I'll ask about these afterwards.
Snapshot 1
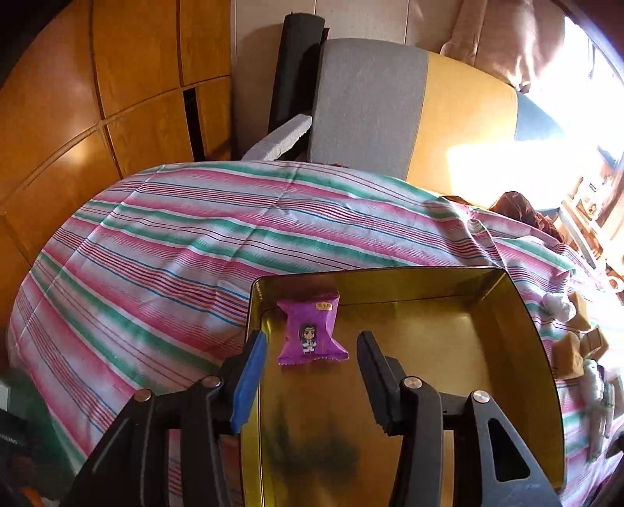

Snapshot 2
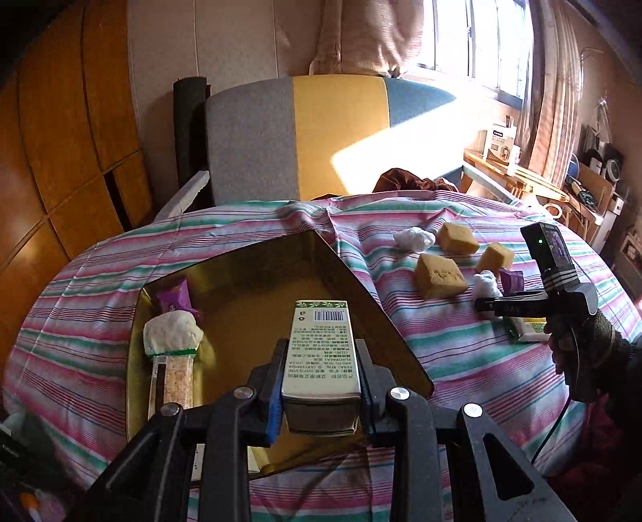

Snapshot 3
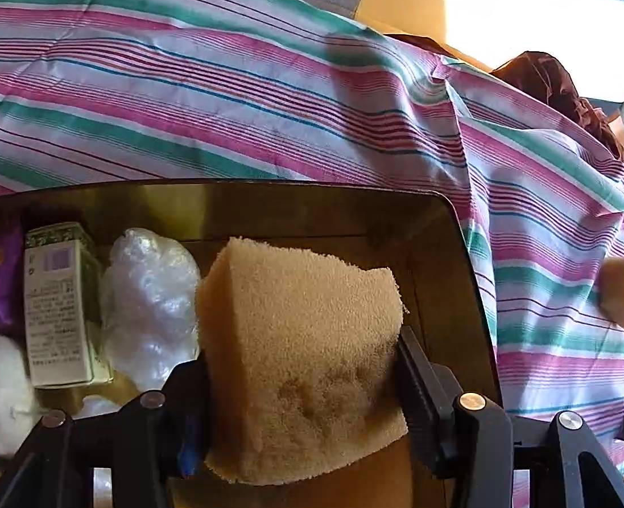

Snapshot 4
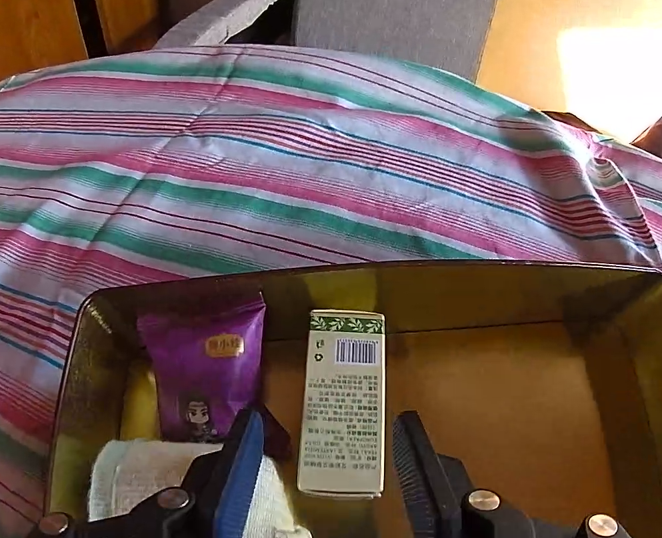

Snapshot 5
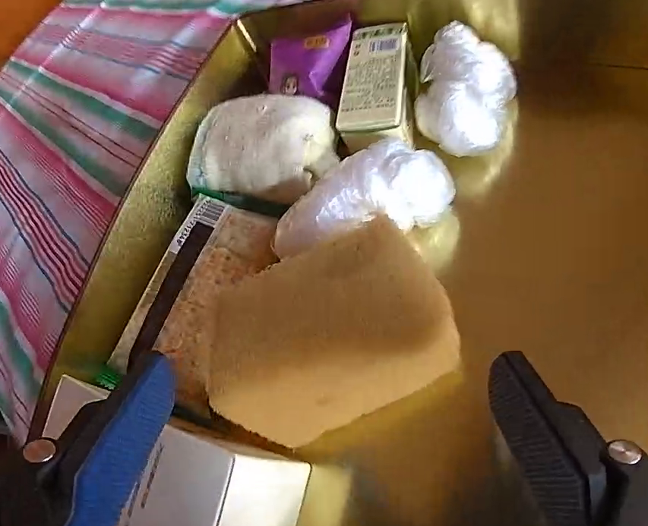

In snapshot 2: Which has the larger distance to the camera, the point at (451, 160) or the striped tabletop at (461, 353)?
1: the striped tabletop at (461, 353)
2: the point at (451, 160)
2
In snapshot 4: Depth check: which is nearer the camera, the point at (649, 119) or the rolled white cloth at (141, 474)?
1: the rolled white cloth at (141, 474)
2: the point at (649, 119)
1
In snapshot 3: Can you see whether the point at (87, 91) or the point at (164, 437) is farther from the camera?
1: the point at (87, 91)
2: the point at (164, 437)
1
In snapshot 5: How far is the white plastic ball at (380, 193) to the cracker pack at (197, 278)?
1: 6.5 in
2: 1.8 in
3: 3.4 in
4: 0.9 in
3
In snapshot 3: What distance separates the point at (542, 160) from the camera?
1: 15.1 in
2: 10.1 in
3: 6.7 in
2
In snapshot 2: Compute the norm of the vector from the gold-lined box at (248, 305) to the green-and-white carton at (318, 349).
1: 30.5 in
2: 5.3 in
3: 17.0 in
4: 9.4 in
4
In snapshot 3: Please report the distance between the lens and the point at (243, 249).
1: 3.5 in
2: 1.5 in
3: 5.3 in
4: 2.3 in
1
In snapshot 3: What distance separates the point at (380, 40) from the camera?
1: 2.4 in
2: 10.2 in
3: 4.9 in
2
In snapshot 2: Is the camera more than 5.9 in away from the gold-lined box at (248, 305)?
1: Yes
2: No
1
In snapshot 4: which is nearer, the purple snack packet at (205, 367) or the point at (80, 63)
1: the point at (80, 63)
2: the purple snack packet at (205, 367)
2
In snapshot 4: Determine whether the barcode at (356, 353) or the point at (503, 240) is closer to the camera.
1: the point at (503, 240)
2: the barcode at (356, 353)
2
